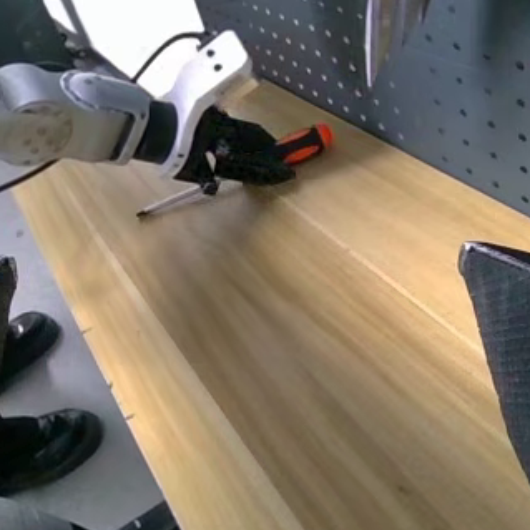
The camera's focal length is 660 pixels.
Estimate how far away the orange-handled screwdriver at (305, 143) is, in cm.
57.6
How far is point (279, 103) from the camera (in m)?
0.650
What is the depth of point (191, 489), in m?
0.371
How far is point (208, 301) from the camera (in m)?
0.480
